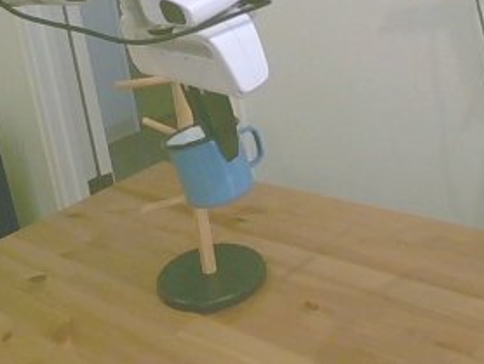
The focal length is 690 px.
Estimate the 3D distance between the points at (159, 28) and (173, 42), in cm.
2.6
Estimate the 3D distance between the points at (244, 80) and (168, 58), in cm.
11.8
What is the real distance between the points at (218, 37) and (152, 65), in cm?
15.9
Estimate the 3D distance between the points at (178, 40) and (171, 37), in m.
0.01
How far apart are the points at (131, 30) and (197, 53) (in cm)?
11.8
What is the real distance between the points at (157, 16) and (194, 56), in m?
0.06
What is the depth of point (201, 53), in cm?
65.0
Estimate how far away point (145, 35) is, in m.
0.72
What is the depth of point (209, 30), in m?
0.61
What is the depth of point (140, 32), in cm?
73.0
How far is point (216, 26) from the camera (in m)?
0.61
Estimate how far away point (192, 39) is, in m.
0.65
